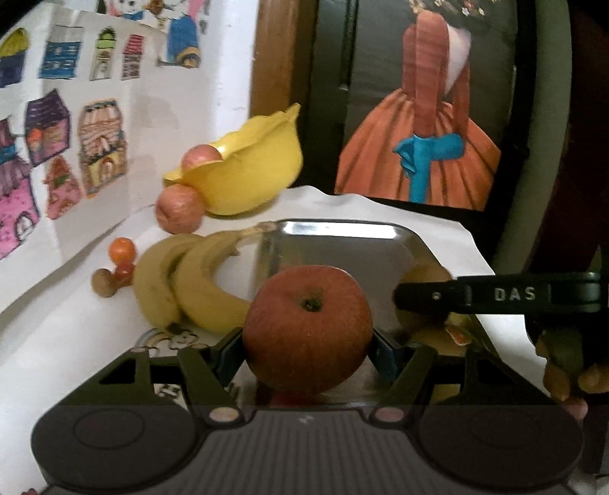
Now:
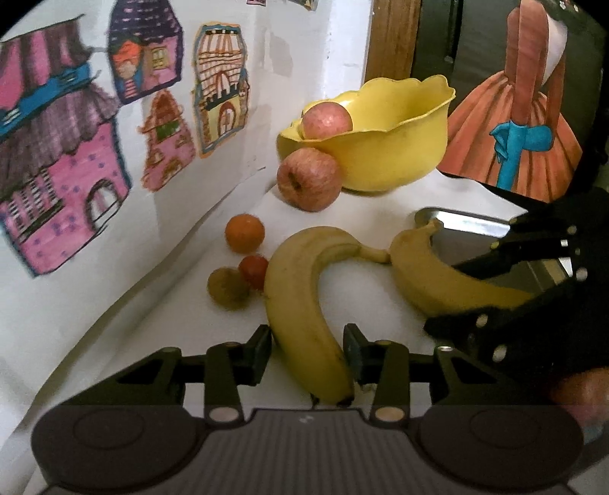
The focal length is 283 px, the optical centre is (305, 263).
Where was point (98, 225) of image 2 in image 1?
[21, 238]
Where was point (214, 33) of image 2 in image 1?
[94, 110]
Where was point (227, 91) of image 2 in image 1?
[106, 150]
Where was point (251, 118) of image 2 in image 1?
[131, 167]
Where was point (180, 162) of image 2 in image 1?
[71, 201]
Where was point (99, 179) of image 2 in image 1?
[22, 211]
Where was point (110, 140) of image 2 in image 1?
[28, 188]
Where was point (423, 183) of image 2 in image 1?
[298, 202]
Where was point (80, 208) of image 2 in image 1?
[11, 227]
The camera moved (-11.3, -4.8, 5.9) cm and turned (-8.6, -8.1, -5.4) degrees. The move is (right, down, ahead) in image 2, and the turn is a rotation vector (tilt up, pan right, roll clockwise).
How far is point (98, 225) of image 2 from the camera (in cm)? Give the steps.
Same point in image 1: (21, 238)
Lens distortion: too large to triangulate
Depth ~ 11.4 cm
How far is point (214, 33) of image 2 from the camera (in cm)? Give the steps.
Same point in image 1: (94, 110)
Lens distortion: too large to triangulate
Depth ~ 14.3 cm
